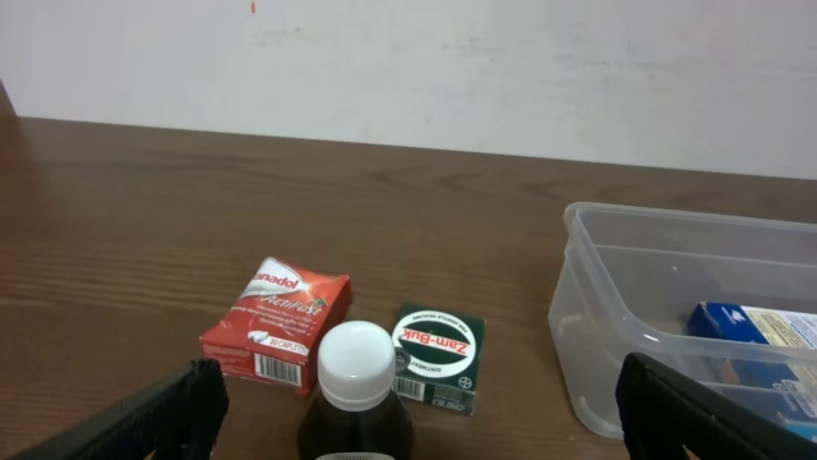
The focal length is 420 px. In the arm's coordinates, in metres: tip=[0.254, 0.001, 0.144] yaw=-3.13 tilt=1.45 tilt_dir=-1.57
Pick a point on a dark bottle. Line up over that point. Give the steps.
Dark bottle: pixel (355, 426)
Where the gripper would land: below the image
Error right in the image ≈ -0.014 m
Error up in the image ≈ 0.034 m
Image right, in the arm's axes = (cos(yaw), sin(yaw)) = (cos(-3.13), sin(-3.13)) = (-1.000, -0.012)
Image up, in the arm's axes = (-sin(yaw), cos(yaw)) = (0.012, -1.000)
Move = error right · image right + error up · image up = -0.014 · (-1.000, -0.012) + 0.034 · (0.012, -1.000) = (0.014, -0.034) m
Goal = tip + move = (0.254, 0.001) + (0.014, -0.034) = (0.268, -0.033) m
Distance to move = √(0.014² + (-0.034)²) = 0.037 m
Lined up before moving (within 0.02 m)? 0.037 ≥ 0.02, so no
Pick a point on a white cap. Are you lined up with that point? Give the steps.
White cap: pixel (355, 353)
Where the gripper would land: below the image
Error right in the image ≈ -0.015 m
Error up in the image ≈ 0.046 m
Image right, in the arm's axes = (cos(yaw), sin(yaw)) = (cos(-3.13), sin(-3.13)) = (-1.000, -0.012)
Image up, in the arm's axes = (-sin(yaw), cos(yaw)) = (0.012, -1.000)
Move = error right · image right + error up · image up = -0.015 · (-1.000, -0.012) + 0.046 · (0.012, -1.000) = (0.016, -0.046) m
Goal = tip + move = (0.254, 0.001) + (0.016, -0.046) = (0.270, -0.045) m
Distance to move = √(0.016² + (-0.046)²) = 0.049 m
Lined up (within 0.02 m)? 0.049 ≥ 0.02, so no
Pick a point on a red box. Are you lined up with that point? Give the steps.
Red box: pixel (262, 343)
Where the gripper would land: below the image
Error right in the image ≈ -0.078 m
Error up in the image ≈ 0.113 m
Image right, in the arm's axes = (cos(yaw), sin(yaw)) = (cos(-3.13), sin(-3.13)) = (-1.000, -0.012)
Image up, in the arm's axes = (-sin(yaw), cos(yaw)) = (0.012, -1.000)
Move = error right · image right + error up · image up = -0.078 · (-1.000, -0.012) + 0.113 · (0.012, -1.000) = (0.079, -0.112) m
Goal = tip + move = (0.254, 0.001) + (0.079, -0.112) = (0.333, -0.111) m
Distance to move = √(0.079² + (-0.112)²) = 0.137 m
Lined up (within 0.02 m)? 0.137 ≥ 0.02, so no
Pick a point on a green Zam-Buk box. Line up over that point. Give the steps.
Green Zam-Buk box: pixel (438, 336)
Where the gripper would land: below the image
Error right in the image ≈ 0.033 m
Error up in the image ≈ 0.134 m
Image right, in the arm's axes = (cos(yaw), sin(yaw)) = (cos(-3.13), sin(-3.13)) = (-1.000, -0.012)
Image up, in the arm's axes = (-sin(yaw), cos(yaw)) = (0.012, -1.000)
Move = error right · image right + error up · image up = 0.033 · (-1.000, -0.012) + 0.134 · (0.012, -1.000) = (-0.031, -0.134) m
Goal = tip + move = (0.254, 0.001) + (-0.031, -0.134) = (0.223, -0.133) m
Distance to move = √((-0.031)² + (-0.134)²) = 0.138 m
Lined up before moving (within 0.02 m)? 0.138 ≥ 0.02, so no
